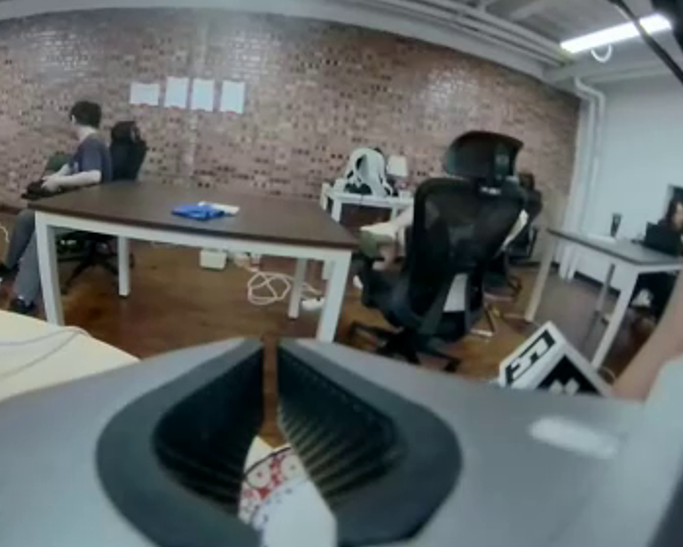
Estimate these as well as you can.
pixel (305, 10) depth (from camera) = 2.00 m
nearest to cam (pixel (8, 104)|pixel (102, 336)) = pixel (102, 336)
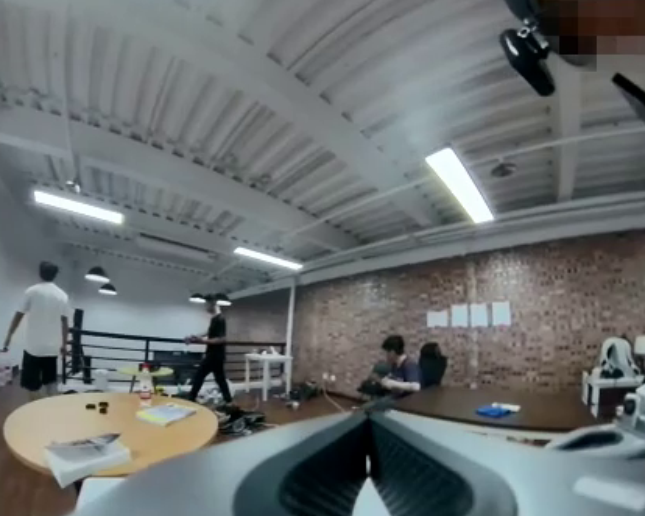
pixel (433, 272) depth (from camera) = 3.11 m
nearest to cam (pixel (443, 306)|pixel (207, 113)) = pixel (207, 113)
